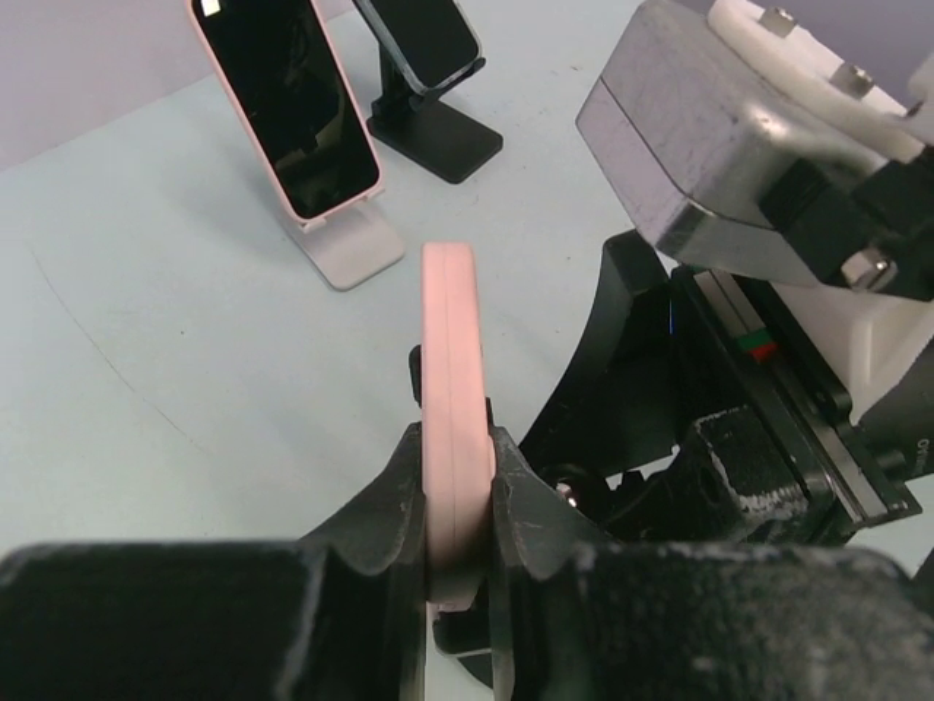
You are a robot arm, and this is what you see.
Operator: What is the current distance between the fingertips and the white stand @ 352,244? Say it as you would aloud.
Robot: Thirty-three centimetres
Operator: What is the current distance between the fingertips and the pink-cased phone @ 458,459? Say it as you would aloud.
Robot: Four centimetres
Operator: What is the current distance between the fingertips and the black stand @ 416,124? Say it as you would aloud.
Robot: Forty-four centimetres
